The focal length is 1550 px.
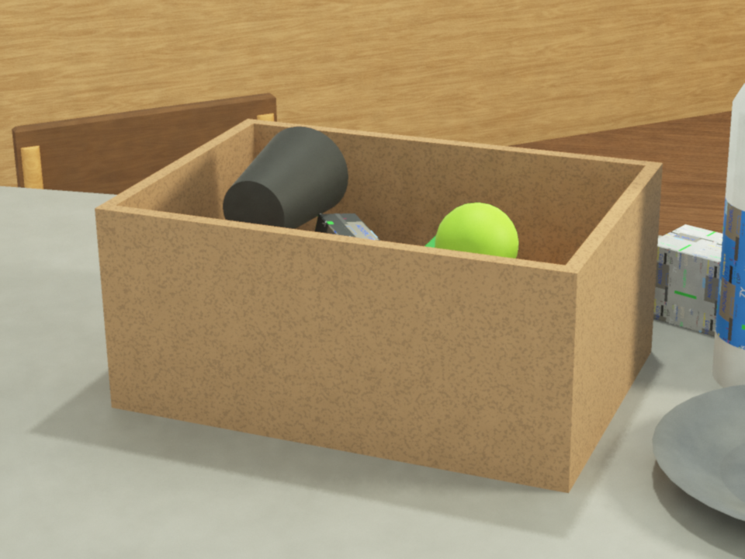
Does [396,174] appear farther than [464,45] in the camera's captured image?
No

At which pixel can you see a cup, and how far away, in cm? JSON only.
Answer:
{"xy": [289, 181], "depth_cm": 123.3}

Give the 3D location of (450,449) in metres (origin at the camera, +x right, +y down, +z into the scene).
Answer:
(0.057, 0.125, 1.140)

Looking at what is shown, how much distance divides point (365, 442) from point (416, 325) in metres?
0.11

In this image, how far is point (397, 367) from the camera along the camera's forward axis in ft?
3.71

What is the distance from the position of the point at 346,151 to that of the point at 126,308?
0.883 ft

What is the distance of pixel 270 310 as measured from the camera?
1158mm

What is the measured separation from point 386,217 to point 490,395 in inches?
12.14

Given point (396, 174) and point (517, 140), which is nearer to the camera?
point (396, 174)

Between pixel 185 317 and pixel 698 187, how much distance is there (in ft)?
12.00

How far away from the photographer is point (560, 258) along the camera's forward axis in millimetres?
1326

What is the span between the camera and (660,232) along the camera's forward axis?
430.6 centimetres

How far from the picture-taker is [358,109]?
479.6cm

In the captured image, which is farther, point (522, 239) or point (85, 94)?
point (85, 94)

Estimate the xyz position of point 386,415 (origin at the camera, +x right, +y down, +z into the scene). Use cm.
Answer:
(1.0, 10.1, 115.1)

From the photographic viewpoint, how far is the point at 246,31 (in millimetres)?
4551

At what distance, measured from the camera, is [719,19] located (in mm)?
5267

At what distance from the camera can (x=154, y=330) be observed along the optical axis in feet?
3.96
